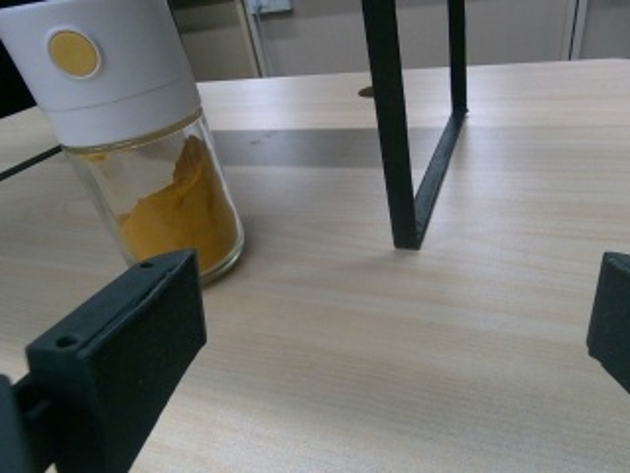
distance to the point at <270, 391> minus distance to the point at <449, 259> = -4.8 centimeters
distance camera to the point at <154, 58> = 19.8 centimeters
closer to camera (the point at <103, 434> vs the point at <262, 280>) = the point at <103, 434>
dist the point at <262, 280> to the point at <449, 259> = 10.5 centimeters
